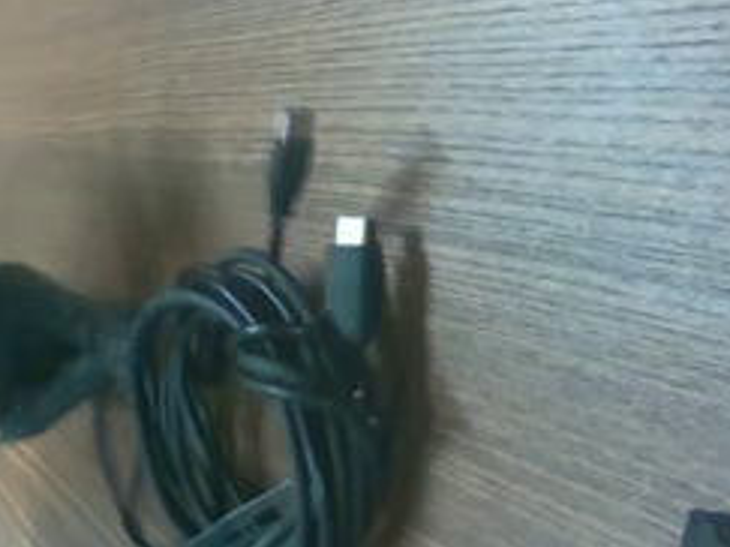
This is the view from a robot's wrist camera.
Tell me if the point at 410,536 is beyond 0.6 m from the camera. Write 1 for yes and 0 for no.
0
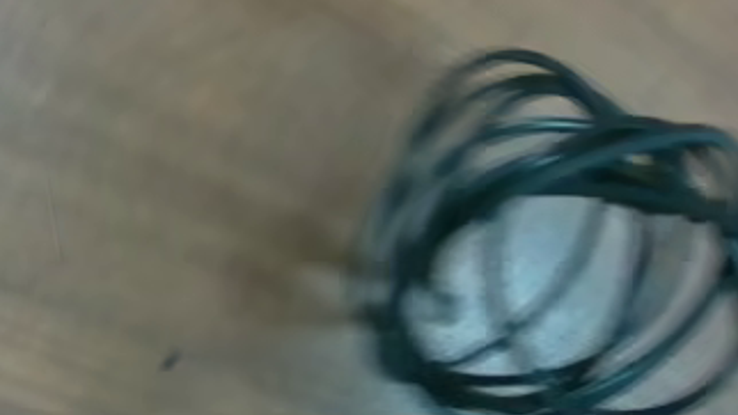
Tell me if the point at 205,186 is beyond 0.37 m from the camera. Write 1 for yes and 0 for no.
0
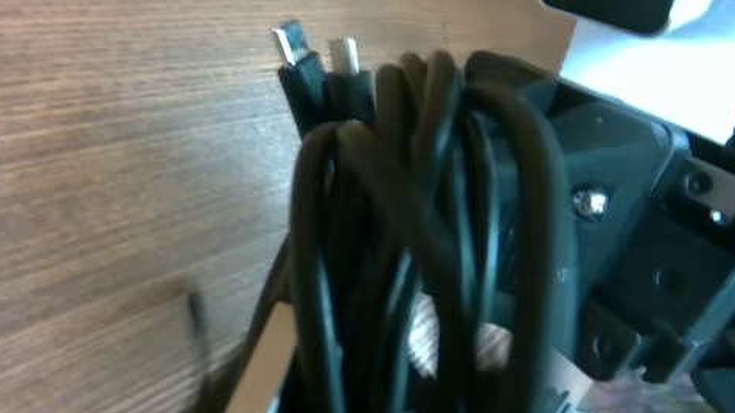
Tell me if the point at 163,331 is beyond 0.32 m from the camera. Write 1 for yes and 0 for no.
0
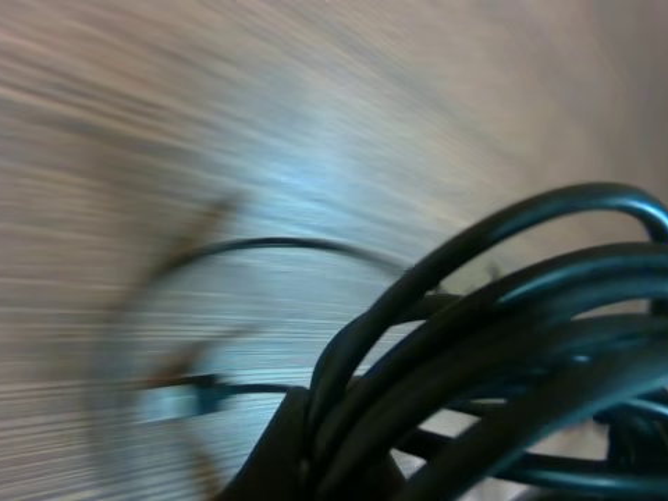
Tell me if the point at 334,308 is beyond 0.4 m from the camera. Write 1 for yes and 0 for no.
0
